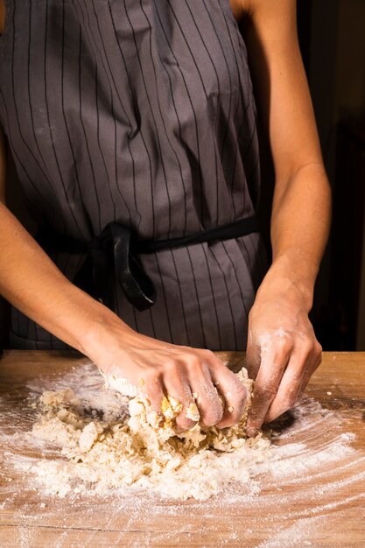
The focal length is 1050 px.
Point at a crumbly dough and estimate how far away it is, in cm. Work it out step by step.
Pixel: (143, 448)
Edges: (32, 432), (267, 457)
Size in the image = sqrt((267 - 32)**2 + (457 - 432)**2) = 236 px
Real size ~ 25.0 cm
Distance from the camera = focal length * real size / size in the image = 1050 * 25.0 / 236 = 111.2 cm
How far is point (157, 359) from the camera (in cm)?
110.9
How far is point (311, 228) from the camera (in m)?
1.345
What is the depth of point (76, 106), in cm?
131.3
